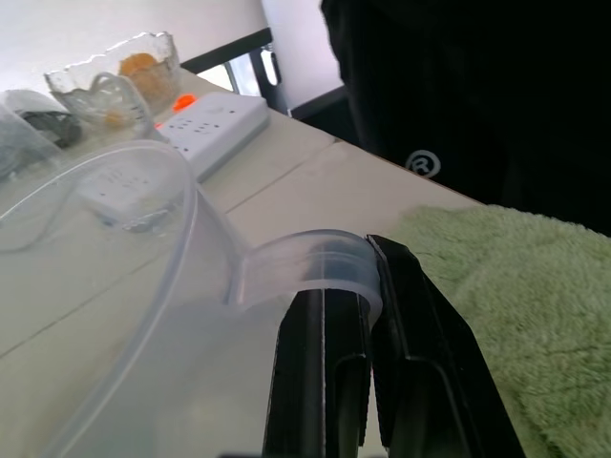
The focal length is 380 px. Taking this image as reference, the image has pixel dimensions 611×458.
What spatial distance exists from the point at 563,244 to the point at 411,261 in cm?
11.7

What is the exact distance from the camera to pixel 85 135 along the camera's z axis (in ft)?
1.540

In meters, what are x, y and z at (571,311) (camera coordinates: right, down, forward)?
(0.097, 0.030, 0.133)

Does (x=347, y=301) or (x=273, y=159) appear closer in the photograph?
(x=347, y=301)

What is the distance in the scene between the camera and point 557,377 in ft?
0.410

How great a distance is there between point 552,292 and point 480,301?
0.086 feet

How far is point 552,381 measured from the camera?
0.126 metres

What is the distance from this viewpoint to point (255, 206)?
0.312 metres

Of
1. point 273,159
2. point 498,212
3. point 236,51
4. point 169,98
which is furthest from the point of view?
point 236,51

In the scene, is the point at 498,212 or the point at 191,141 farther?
the point at 191,141

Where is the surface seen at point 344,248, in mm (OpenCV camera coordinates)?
(9, 4, 79)

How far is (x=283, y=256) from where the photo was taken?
8.0cm

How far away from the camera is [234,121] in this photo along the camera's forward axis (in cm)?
38.2

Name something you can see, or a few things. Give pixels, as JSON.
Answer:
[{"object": "clear measuring cup", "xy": [115, 278]}]

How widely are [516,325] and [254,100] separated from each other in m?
0.340

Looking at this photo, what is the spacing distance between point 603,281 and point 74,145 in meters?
0.524

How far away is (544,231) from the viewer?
166mm

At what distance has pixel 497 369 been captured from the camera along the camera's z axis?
142mm
